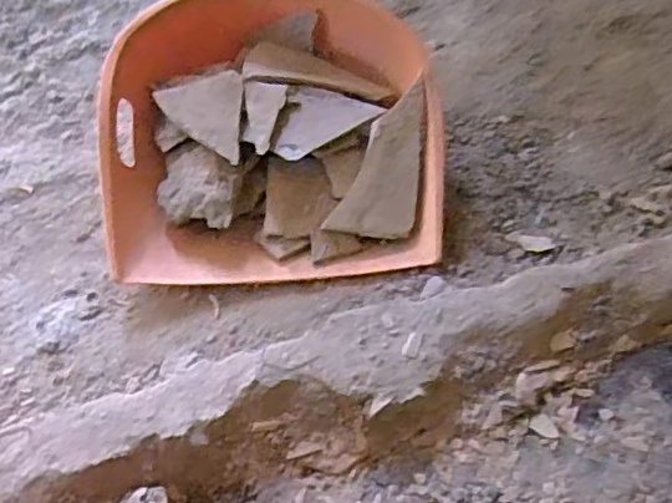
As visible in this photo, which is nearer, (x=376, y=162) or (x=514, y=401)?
(x=514, y=401)

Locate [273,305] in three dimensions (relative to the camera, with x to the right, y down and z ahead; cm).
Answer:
(-6.7, 5.8, 73.9)

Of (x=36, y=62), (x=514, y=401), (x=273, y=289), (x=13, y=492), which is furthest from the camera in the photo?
(x=36, y=62)

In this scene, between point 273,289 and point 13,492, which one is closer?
point 13,492

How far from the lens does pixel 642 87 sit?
96.4cm

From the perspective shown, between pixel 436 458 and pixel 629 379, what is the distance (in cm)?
20.2

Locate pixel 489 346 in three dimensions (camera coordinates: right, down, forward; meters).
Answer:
(0.145, 0.090, 0.654)

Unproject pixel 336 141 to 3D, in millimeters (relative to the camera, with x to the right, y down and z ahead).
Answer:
(1, -129, 814)

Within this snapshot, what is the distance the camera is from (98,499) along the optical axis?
0.580 m

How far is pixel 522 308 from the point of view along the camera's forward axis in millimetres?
666

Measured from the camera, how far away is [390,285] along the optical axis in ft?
2.436

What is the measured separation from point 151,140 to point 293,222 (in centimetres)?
20.6

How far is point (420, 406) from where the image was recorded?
62.8cm

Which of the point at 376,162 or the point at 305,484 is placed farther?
the point at 376,162

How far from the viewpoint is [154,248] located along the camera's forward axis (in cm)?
76.5

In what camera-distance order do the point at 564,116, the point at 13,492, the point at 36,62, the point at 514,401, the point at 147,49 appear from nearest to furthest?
1. the point at 13,492
2. the point at 514,401
3. the point at 147,49
4. the point at 564,116
5. the point at 36,62

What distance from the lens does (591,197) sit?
2.709ft

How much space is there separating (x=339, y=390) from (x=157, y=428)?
0.529 feet

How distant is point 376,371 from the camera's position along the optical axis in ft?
2.057

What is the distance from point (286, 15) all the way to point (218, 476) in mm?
581

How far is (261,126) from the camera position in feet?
2.628

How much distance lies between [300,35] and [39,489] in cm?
62.0

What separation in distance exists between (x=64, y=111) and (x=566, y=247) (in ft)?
2.326
